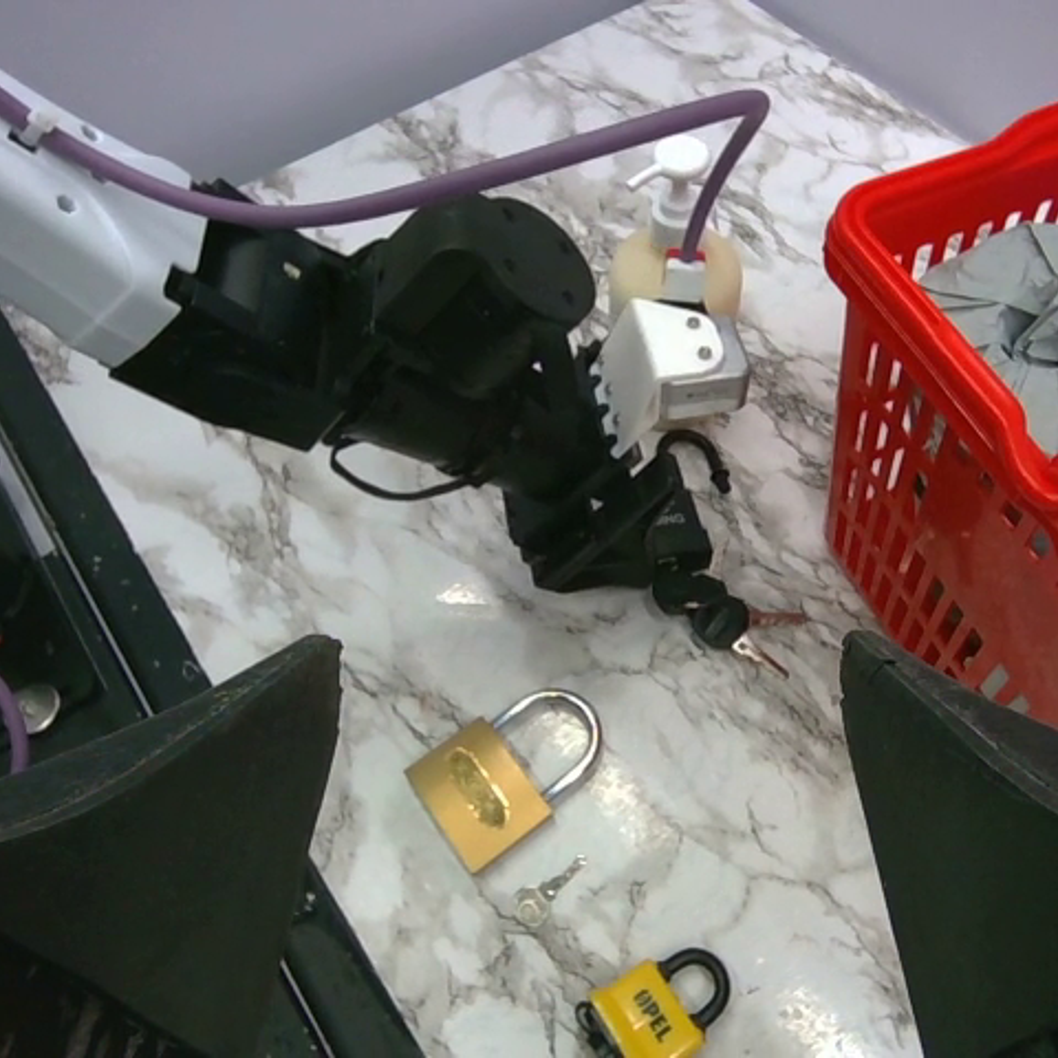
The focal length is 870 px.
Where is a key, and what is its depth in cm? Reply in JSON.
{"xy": [532, 902], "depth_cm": 43.5}
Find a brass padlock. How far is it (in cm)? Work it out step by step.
Pixel: (472, 783)
Edges: (436, 824), (593, 713)
Apparent size = √((593 − 436)² + (824 − 713)²) = 192 px
Physical size ≈ 10.1 cm
Depth = focal length × physical size ÷ apparent size = 870 × 10.1 ÷ 192 = 45.8 cm
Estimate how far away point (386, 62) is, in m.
0.746
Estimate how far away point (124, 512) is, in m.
0.551
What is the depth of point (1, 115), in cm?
25.9
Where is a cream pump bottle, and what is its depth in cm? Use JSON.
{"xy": [644, 254], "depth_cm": 48.2}
